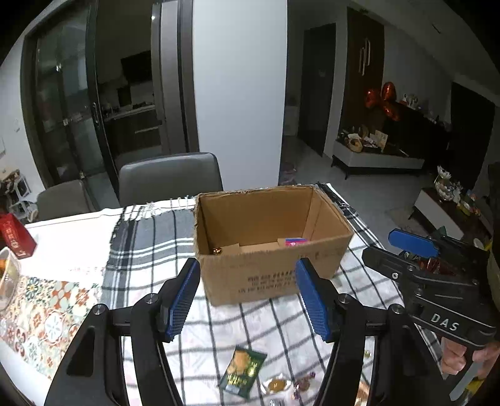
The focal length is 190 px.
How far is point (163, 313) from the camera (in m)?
0.072
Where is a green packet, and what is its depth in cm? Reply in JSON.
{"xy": [242, 372], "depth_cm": 22.0}
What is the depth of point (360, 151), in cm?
188.2
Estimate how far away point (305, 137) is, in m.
3.033
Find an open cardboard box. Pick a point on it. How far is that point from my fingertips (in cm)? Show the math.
Where the fingertips would meet: pixel (247, 262), depth ≈ 13.1 cm
Open cardboard box: pixel (269, 275), depth ≈ 27.3 cm
Forward = object depth − fingertip depth = 27.3 − 13.1 = 14.2 cm
Right of the fingertips ≈ 3.2 cm
Down from the fingertips ≈ 5.8 cm
Distance = √(forward² + right² + down²) = √(14.2² + 3.2² + 5.8²) = 15.7 cm
